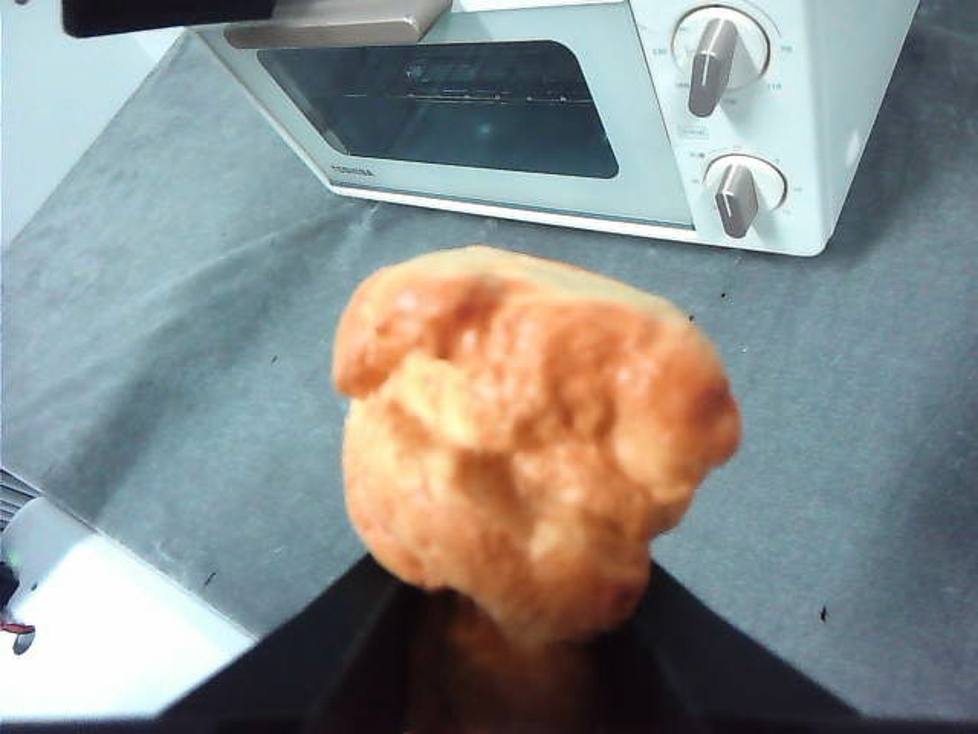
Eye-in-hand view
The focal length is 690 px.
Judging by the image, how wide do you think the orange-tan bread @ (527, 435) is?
around 0.048 meters
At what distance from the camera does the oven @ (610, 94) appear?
around 0.311 meters
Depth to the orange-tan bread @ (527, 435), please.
around 0.078 meters
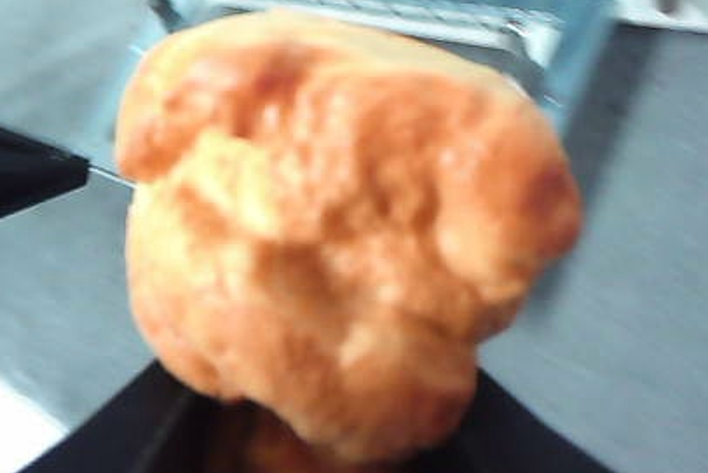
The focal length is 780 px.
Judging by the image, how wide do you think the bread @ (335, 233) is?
around 0.046 meters
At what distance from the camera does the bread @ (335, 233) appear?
around 0.076 meters
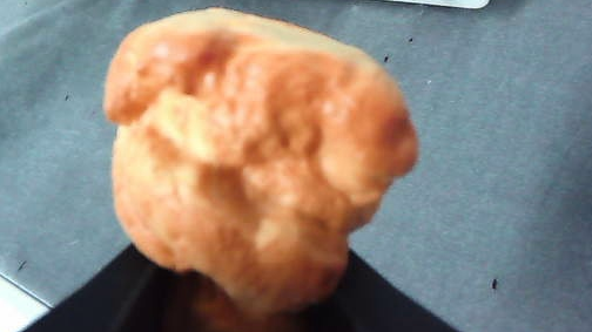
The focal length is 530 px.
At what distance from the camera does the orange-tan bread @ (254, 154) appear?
around 0.077 meters
